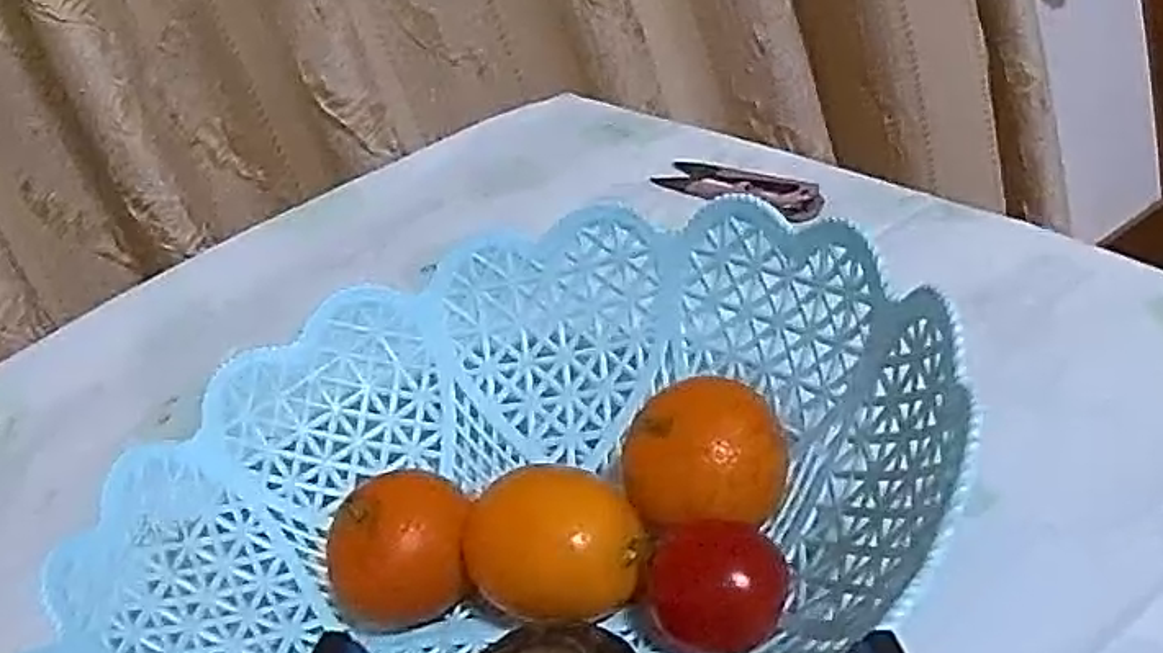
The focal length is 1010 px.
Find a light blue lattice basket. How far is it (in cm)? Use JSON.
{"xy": [185, 611], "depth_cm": 23.8}
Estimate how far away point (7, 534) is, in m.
0.37
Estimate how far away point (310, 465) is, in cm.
27.9
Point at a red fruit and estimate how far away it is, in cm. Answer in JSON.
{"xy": [713, 581], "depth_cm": 19.4}
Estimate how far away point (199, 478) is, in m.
0.26
